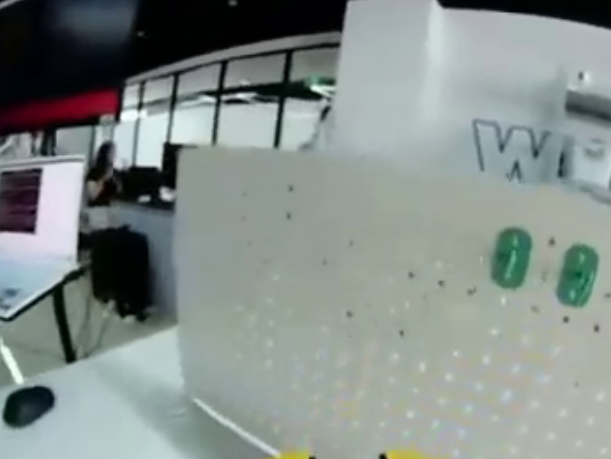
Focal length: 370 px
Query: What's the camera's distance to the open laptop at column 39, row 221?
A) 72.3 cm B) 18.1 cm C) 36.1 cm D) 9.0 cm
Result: A) 72.3 cm
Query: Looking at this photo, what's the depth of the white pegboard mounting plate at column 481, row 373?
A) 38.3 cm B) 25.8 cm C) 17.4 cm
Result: B) 25.8 cm
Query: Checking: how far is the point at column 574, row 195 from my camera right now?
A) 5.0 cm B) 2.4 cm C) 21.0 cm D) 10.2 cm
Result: C) 21.0 cm
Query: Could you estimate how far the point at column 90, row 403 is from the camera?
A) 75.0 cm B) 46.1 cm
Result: B) 46.1 cm
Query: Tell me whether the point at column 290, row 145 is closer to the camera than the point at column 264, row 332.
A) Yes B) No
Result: B) No
